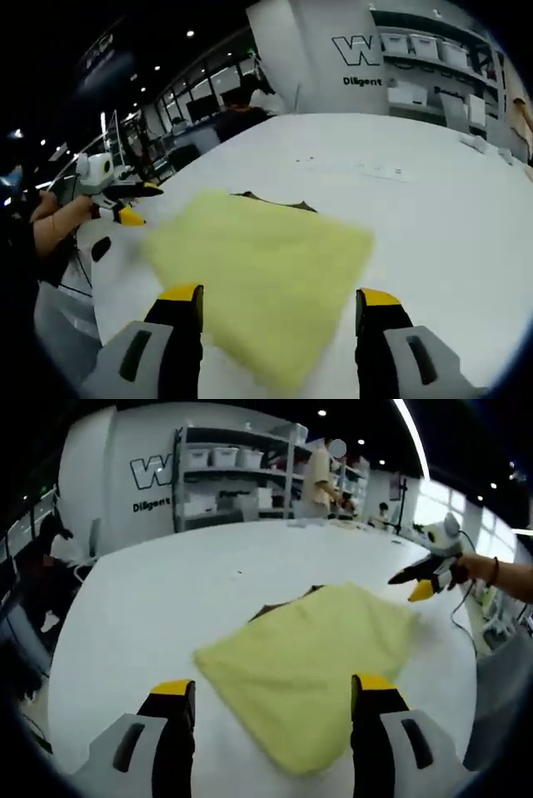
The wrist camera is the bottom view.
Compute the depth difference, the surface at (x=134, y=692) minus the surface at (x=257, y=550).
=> about -40.7 cm
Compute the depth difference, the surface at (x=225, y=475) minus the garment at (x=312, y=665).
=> about 194.4 cm
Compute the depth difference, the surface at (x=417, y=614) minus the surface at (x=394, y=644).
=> about 7.5 cm
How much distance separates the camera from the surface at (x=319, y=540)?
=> about 72.0 cm
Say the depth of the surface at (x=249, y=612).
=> about 28.8 cm
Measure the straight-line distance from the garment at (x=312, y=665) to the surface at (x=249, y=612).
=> about 13.5 cm
